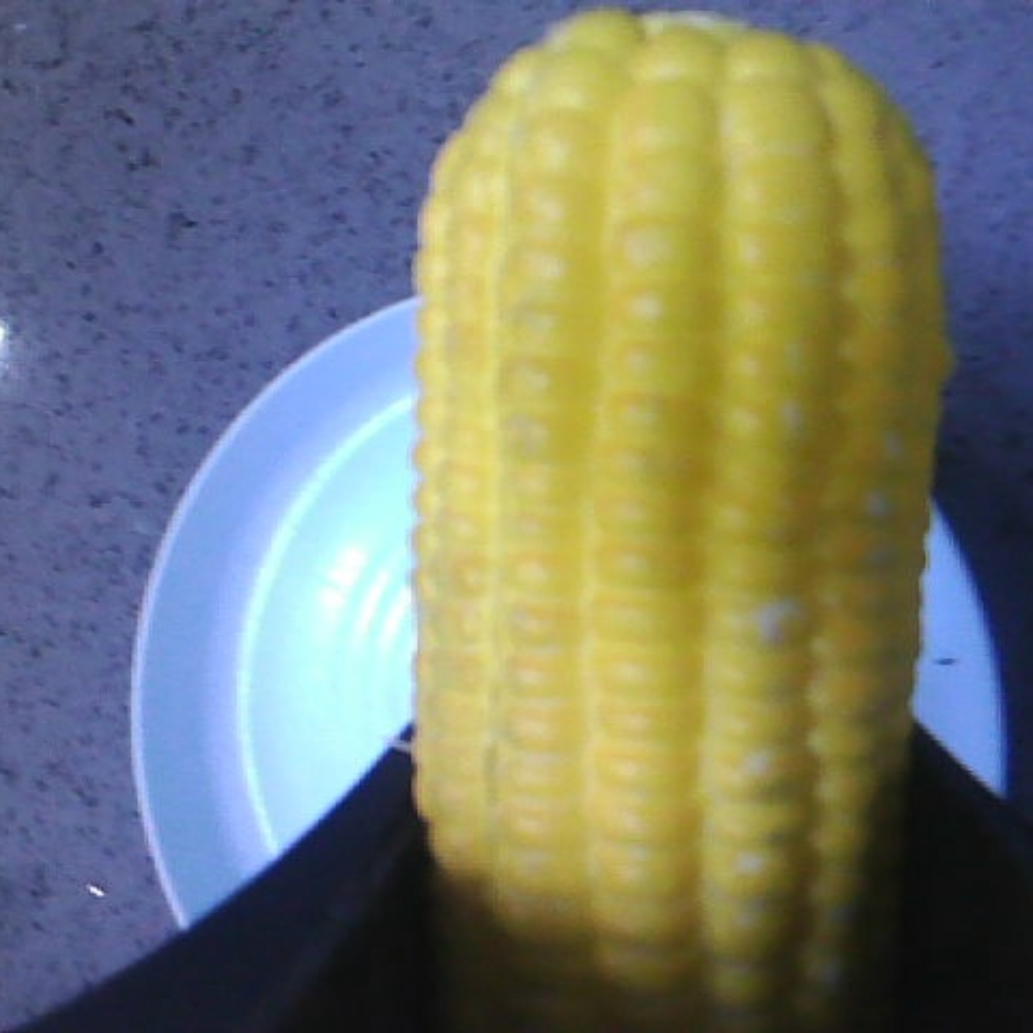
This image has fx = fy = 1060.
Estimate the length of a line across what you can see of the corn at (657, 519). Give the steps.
Real span ~ 4.1 cm
Endpoints: (419, 519), (925, 521)
Apparent span = sqrt((925 - 419)**2 + (521 - 519)**2) = 506 px
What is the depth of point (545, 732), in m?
0.078
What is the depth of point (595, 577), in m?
0.077
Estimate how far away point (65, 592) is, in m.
0.264
